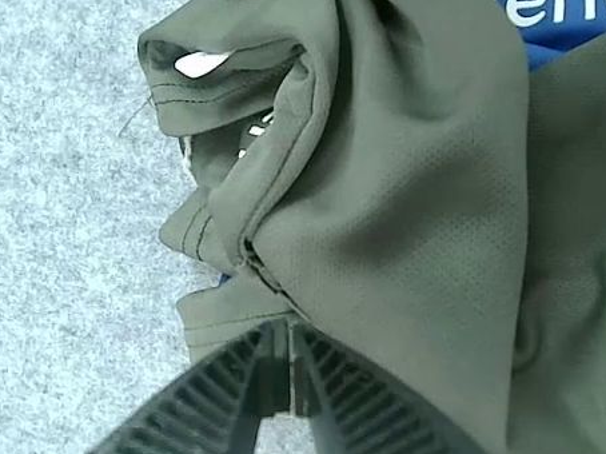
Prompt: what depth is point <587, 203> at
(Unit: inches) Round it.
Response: 7 inches

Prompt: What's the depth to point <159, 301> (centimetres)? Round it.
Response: 27 centimetres

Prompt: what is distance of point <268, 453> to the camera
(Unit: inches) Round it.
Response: 10 inches

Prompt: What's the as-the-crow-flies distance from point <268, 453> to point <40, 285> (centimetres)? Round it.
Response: 13 centimetres

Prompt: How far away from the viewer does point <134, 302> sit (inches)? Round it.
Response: 11 inches

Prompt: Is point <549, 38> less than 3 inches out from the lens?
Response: no

